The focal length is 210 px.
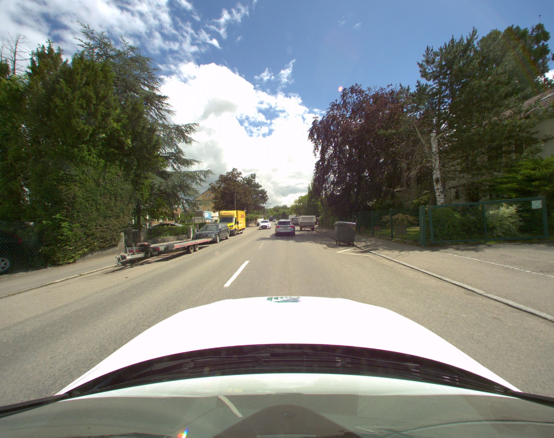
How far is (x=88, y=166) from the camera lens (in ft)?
28.6

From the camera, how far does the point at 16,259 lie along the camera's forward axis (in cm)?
760

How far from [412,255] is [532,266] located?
279 cm

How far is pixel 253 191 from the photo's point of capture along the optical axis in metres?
49.0

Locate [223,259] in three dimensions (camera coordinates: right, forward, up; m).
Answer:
(-2.24, 8.08, -1.61)

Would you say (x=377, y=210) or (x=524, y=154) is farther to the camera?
(x=377, y=210)

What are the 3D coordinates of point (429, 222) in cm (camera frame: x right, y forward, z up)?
(644, 896, -21)

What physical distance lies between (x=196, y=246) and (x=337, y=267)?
7.98 metres

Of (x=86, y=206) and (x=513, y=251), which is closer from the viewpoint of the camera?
(x=513, y=251)

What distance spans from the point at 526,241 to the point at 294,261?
900 cm

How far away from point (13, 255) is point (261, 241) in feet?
35.7

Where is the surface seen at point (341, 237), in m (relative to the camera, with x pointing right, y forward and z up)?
(3.29, 11.21, -1.02)

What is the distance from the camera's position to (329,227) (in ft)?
86.6

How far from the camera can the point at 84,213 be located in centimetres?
875

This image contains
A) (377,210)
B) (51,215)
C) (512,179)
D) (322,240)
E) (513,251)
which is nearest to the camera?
(513,251)

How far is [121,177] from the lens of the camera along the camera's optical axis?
34.3ft

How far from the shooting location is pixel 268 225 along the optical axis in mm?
33332

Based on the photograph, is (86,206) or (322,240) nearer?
(86,206)

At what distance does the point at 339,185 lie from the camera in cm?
1897

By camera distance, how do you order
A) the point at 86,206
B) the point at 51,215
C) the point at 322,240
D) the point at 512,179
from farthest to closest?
1. the point at 322,240
2. the point at 512,179
3. the point at 86,206
4. the point at 51,215

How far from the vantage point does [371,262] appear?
22.8 ft

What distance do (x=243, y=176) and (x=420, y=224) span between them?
3926 cm

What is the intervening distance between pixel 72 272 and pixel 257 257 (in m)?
6.37
